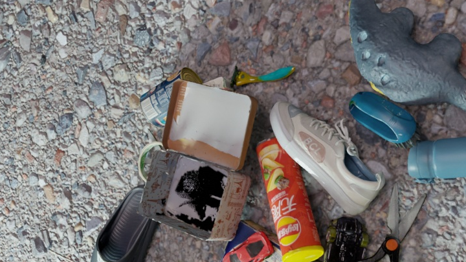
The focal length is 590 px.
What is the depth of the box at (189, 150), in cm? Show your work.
Edge pixels: (214, 87), (180, 231)
Actual size across the line of sight ~ 26.3 cm
Size in the image = sqrt((214 - 180)**2 + (231 - 87)**2) = 148 px
Distance = focal length * actual size / size in the image = 590 * 26.3 / 148 = 104.8 cm
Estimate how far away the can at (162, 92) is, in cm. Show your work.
Edge pixels: (190, 68), (146, 118)
Actual size across the line of sight ~ 12.8 cm
Size in the image = sqrt((190 - 146)**2 + (118 - 68)**2) = 67 px
Distance = focal length * actual size / size in the image = 590 * 12.8 / 67 = 112.7 cm
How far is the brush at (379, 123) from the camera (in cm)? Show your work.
Edge pixels: (350, 99), (417, 139)
Actual size across the line of sight ~ 12.4 cm
Size in the image = sqrt((417 - 350)**2 + (139 - 99)**2) = 78 px
Distance = focal length * actual size / size in the image = 590 * 12.4 / 78 = 93.8 cm
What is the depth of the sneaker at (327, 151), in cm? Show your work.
Edge pixels: (278, 101), (374, 198)
Actual size across the line of sight ~ 22.8 cm
Size in the image = sqrt((374 - 278)**2 + (198 - 101)**2) = 136 px
Distance = focal length * actual size / size in the image = 590 * 22.8 / 136 = 98.9 cm
